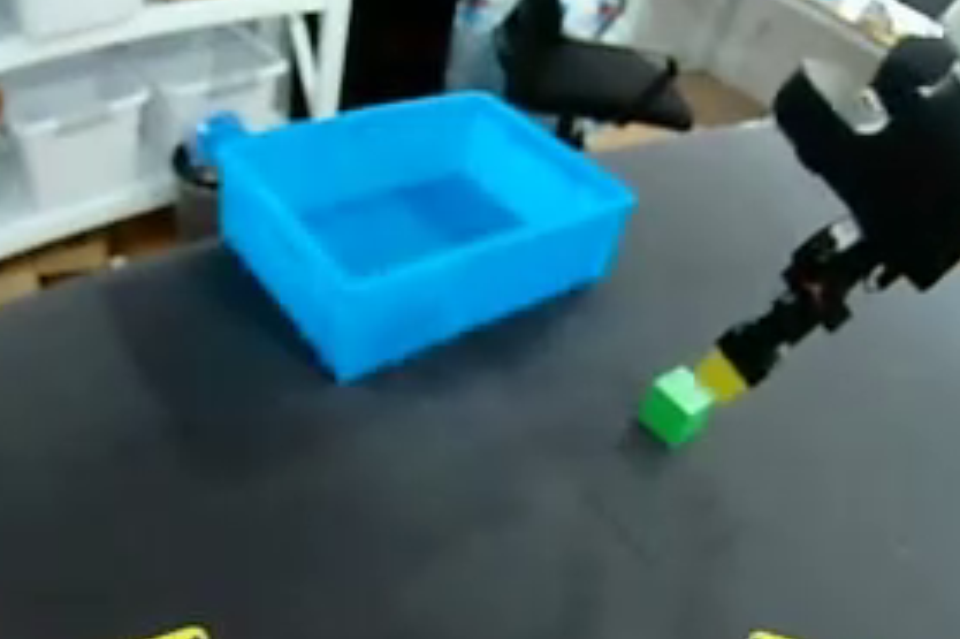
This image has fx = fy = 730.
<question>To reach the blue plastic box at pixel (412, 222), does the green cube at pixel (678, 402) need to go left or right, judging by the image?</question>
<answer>left</answer>
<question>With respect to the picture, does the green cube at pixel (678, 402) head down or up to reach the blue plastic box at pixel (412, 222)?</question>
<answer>up</answer>
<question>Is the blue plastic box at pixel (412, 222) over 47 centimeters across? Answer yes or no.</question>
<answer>no</answer>
